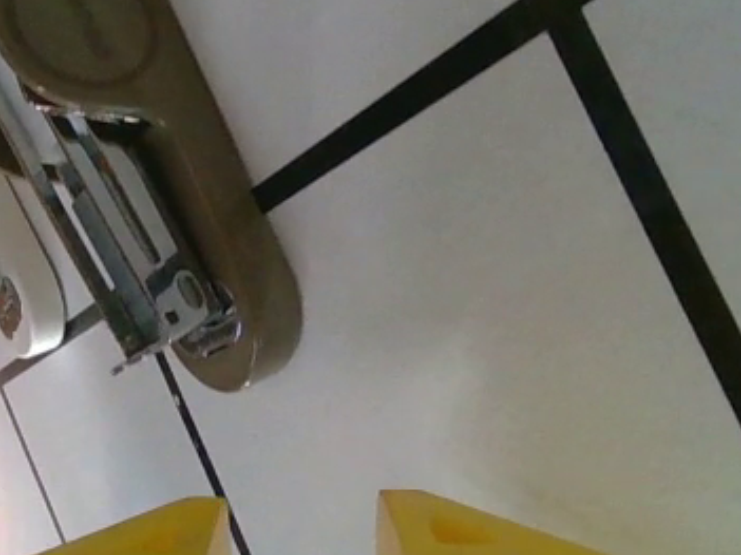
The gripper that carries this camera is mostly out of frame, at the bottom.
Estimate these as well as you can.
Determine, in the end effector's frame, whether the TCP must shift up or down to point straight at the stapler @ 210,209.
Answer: Up.
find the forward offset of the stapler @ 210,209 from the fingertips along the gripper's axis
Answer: 34 mm.
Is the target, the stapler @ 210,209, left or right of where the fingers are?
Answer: Left.
